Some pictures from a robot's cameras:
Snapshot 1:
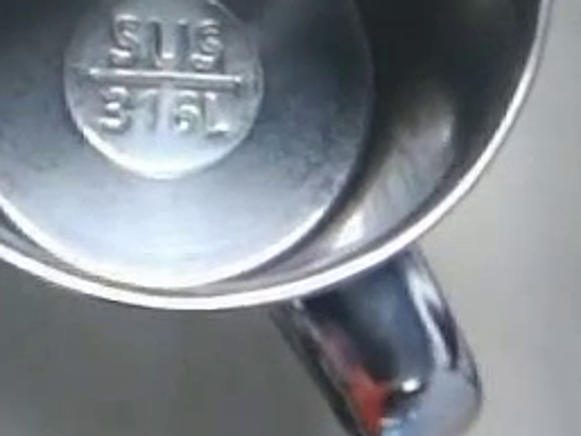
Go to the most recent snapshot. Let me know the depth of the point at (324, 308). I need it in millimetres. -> Close to 133 mm.
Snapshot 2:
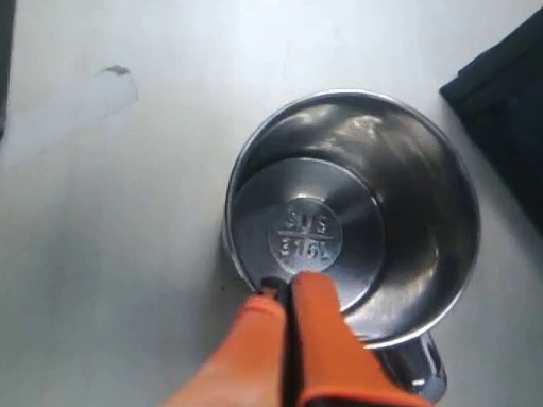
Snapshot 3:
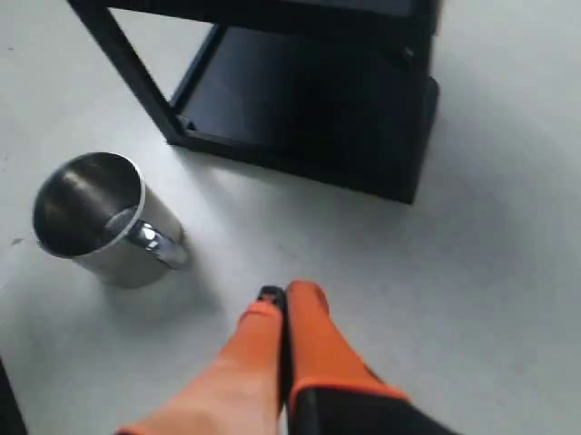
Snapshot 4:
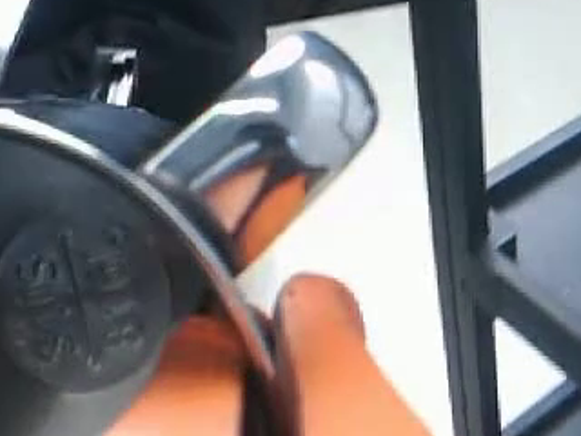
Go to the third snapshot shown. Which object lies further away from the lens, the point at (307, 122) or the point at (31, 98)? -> The point at (31, 98), by depth.
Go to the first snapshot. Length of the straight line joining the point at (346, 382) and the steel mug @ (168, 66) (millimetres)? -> roughly 86 mm
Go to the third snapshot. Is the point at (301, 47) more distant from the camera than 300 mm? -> yes
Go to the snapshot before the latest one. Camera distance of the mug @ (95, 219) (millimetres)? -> Roughly 379 mm.
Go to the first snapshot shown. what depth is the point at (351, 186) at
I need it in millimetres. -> The point at (351, 186) sits about 201 mm away.
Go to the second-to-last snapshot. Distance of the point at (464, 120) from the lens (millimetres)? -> 385 mm or so.
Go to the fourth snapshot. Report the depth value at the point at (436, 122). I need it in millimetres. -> The point at (436, 122) sits about 293 mm away.
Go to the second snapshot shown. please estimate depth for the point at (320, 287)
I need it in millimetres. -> It's roughly 108 mm from the lens.
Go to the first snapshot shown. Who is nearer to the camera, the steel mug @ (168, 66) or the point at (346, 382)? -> The closer one is the point at (346, 382).
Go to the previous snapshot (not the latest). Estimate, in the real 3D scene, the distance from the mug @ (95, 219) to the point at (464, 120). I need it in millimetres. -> The distance is about 324 mm.
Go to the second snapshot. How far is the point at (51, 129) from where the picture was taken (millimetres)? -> That's 235 mm.
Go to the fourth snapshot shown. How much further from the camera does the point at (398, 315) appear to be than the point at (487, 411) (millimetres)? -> About 164 mm further away.
